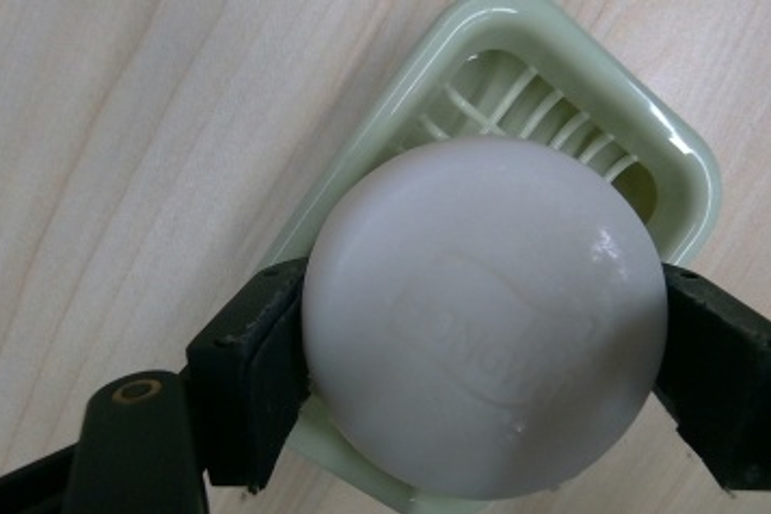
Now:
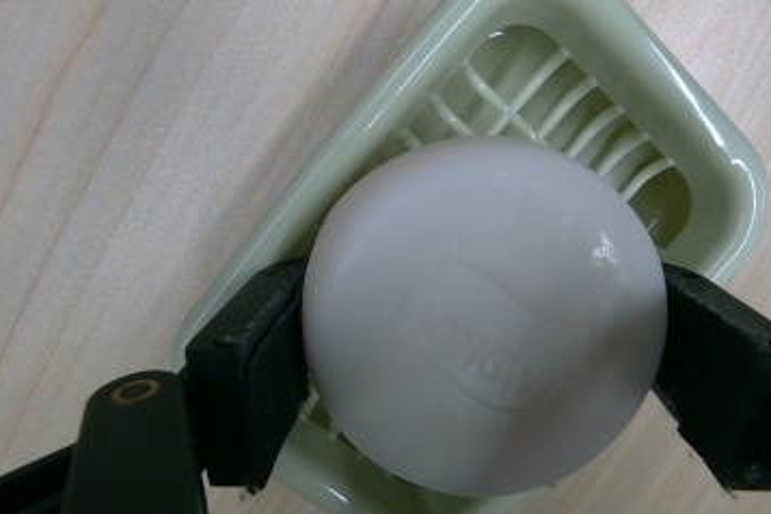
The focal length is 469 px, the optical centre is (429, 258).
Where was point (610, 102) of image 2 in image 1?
[576, 109]
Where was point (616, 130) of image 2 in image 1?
[588, 134]
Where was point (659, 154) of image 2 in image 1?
[624, 152]
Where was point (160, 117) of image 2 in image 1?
[185, 137]
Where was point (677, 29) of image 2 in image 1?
[638, 45]
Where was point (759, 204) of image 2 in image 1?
[710, 197]
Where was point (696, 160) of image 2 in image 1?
[658, 156]
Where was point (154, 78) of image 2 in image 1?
[179, 103]
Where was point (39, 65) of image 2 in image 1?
[84, 96]
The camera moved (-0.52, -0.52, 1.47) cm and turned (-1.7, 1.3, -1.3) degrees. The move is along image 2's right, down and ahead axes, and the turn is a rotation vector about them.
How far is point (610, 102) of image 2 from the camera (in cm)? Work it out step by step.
Same point in image 1: (576, 109)
Lens distortion: small
Without the rotation = (576, 109) rotated by (1.7, -1.3, 1.3) degrees = (569, 98)
Disparity in x = 569 - 610 = -41 px
Pixels from centre = 569 - 429 = 140 px
Depth = (focal length * move right - pixels from centre * move ahead) / disparity = (469 * (-0.52) - 140 * 1.47) / (-41) = (-243.88 - 205.8) / (-41) = -449.68 / (-41) = 11.0 cm
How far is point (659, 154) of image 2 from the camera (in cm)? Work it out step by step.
Same point in image 1: (624, 152)
Lens distortion: small
Without the rotation = (624, 152) rotated by (1.7, -1.3, 1.3) degrees = (615, 143)
Disparity in x = 615 - 659 = -44 px
Pixels from centre = 615 - 429 = 186 px
Depth = (focal length * move right - pixels from centre * move ahead) / disparity = (469 * (-0.52) - 186 * 1.47) / (-44) = (-243.88 - 273.42) / (-44) = -517.3 / (-44) = 11.8 cm
